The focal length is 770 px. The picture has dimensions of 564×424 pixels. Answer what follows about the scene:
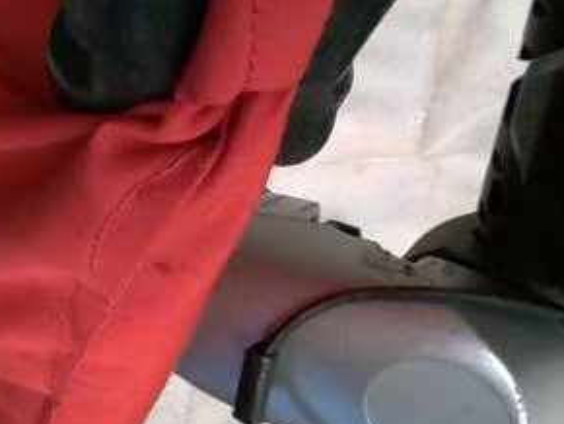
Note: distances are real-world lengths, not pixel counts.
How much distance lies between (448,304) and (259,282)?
6.8cm

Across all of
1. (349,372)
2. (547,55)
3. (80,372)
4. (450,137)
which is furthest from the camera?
(450,137)

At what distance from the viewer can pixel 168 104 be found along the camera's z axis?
69mm

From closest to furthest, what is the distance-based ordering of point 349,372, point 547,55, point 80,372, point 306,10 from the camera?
point 306,10, point 80,372, point 547,55, point 349,372

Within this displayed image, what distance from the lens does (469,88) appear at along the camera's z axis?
1.071 meters

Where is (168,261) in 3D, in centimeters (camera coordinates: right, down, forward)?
(-1.2, 0.5, 8.0)

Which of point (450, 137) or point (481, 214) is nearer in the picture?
point (481, 214)

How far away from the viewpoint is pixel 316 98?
8.2 cm

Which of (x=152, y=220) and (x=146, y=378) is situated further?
(x=146, y=378)

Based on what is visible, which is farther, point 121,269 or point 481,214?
point 481,214

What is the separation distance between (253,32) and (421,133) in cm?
103.7

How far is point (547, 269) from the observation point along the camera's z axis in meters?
0.259

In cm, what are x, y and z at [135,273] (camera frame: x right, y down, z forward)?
(-1.6, 0.7, 8.2)

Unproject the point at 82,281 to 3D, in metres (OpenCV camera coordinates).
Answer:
(-0.023, 0.008, 0.086)

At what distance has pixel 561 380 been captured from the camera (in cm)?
27.8

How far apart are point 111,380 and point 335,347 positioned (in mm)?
186

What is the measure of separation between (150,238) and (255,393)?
224mm

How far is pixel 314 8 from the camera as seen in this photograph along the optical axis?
2.50 inches

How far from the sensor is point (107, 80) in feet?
0.228

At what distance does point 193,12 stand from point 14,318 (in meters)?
0.056

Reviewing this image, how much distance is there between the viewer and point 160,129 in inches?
2.74

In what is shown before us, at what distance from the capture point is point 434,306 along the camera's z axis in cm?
28.0

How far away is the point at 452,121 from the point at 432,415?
849 millimetres
